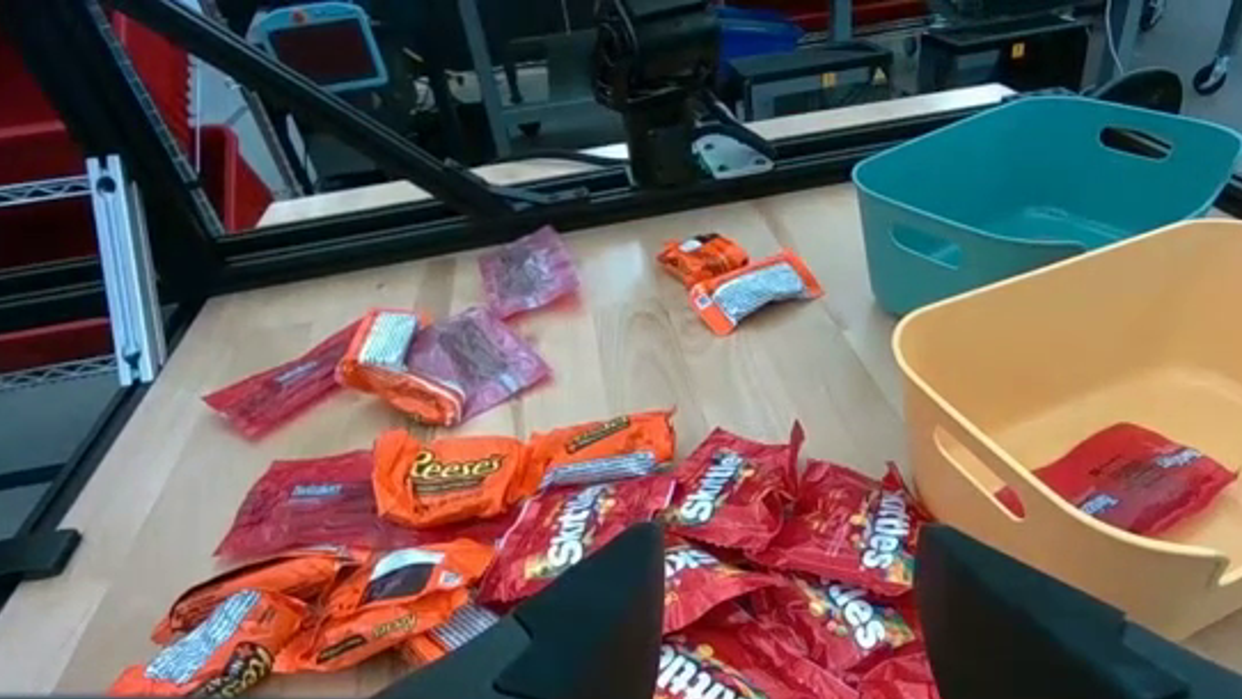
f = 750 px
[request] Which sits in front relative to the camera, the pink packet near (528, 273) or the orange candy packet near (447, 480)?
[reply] Between the orange candy packet near (447, 480) and the pink packet near (528, 273), the nearer to the camera turns out to be the orange candy packet.
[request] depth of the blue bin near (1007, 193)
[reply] The blue bin near (1007, 193) lies at roughly 52.0 cm from the camera.
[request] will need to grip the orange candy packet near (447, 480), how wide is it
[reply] In reality, the orange candy packet near (447, 480) is 6.4 cm wide.
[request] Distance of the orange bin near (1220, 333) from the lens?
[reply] From the viewpoint of this photo, the orange bin near (1220, 333) is 35.7 cm away.
